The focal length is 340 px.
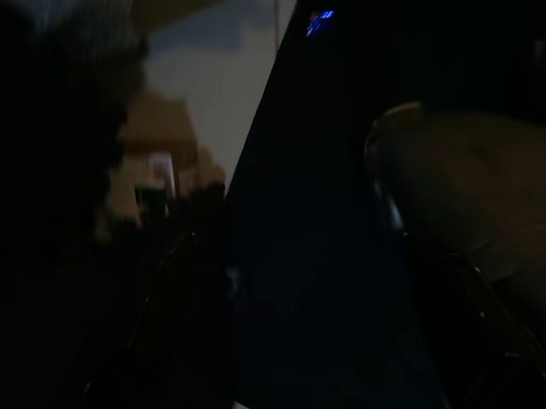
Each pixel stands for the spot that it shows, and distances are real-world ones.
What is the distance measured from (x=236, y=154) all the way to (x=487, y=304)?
0.507 m

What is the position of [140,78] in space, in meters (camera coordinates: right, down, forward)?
(-0.208, -0.197, 0.527)

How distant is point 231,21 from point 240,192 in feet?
0.863

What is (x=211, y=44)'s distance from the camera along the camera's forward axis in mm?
512

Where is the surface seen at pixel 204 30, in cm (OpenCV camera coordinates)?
(-10.4, -26.2, 50.7)

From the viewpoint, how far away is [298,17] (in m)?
0.511

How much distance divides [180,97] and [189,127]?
48 mm

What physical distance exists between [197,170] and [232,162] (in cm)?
5.8

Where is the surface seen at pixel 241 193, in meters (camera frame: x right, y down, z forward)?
(-0.055, -0.019, 0.577)

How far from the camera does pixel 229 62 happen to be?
51.8 cm

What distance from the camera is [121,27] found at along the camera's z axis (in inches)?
15.46

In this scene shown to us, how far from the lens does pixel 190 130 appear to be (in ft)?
1.786

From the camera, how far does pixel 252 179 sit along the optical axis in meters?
0.571

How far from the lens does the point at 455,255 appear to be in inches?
3.32

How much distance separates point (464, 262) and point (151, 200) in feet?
1.444

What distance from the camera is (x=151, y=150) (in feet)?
1.590

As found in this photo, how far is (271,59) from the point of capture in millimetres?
515

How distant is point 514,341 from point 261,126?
20.17 inches
